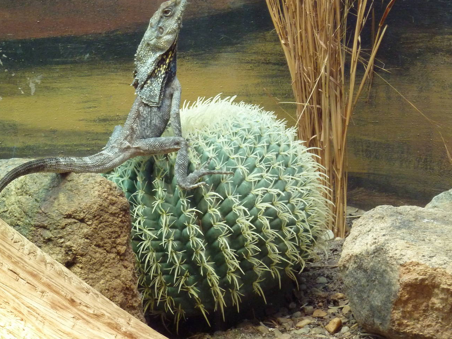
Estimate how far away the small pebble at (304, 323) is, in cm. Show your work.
Endpoints: (295, 327), (310, 319)
Physical size: about 2.0 cm
Apparent size = sqrt((310 - 295)^2 + (327 - 319)^2) = 17 px
Focal length: about 1930 px
Depth = focal length * physical size / apparent size = 1930 * 2.0 / 17 = 227.1 cm
